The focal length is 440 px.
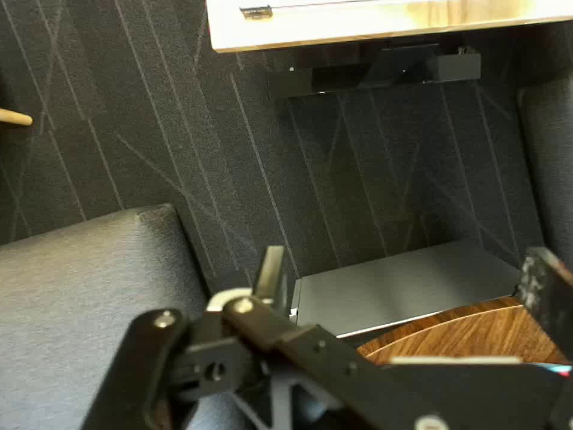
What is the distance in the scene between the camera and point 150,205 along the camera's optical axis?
4.673 feet

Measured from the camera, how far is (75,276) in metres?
1.105

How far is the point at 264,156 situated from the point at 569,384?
1.323 metres

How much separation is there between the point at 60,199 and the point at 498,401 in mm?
1560

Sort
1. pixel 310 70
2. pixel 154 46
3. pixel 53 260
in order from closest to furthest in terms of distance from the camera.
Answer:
pixel 53 260
pixel 310 70
pixel 154 46

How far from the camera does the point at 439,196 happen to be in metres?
1.359

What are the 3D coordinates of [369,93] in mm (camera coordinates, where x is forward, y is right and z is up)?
(1323, 255, 371)

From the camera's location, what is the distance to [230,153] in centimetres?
138.1

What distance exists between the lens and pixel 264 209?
1401 mm

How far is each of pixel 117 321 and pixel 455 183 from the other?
1042mm

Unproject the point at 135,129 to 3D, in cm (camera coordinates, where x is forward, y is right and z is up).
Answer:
(139.1, -46.3, 26.2)

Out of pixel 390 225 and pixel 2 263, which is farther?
pixel 390 225

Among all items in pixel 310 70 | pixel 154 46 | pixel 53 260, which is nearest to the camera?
pixel 53 260

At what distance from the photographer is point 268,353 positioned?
0.095m

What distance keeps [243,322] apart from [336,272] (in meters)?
1.285

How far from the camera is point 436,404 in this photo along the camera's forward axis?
3.06 inches

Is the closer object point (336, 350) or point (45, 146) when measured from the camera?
point (336, 350)

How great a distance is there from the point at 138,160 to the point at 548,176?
1249mm

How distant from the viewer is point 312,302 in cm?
119.4

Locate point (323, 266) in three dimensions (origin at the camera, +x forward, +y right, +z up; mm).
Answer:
(1417, 123, -166)

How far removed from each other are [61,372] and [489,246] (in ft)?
4.160

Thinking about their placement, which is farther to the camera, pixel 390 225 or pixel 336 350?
pixel 390 225

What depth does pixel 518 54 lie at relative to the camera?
1.274m
